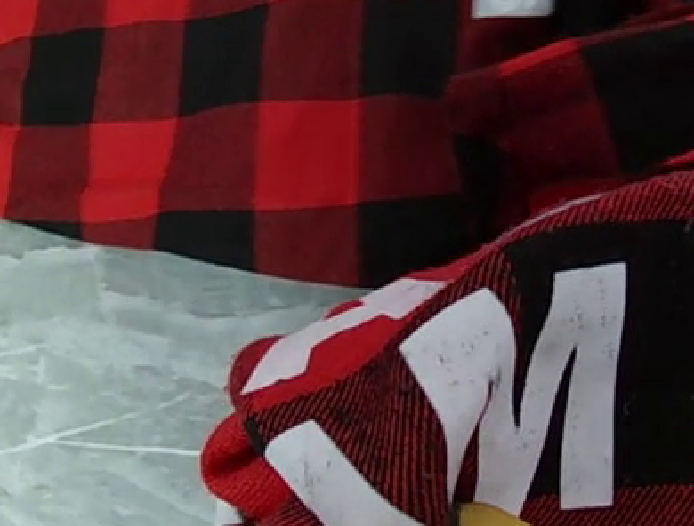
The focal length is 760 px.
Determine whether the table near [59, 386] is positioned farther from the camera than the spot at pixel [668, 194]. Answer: Yep.
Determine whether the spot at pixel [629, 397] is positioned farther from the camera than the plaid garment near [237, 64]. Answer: Nope.
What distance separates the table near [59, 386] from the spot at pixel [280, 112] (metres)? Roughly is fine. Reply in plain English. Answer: The spot at pixel [280, 112] lies at a distance from the table near [59, 386] of about 0.14 metres.
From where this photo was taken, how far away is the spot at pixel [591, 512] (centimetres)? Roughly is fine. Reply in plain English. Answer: The range from the camera to the spot at pixel [591, 512] is 11 centimetres.
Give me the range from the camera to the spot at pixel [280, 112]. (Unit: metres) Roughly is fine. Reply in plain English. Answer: The camera is separated from the spot at pixel [280, 112] by 0.26 metres.
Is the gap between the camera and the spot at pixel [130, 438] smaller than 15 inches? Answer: Yep.
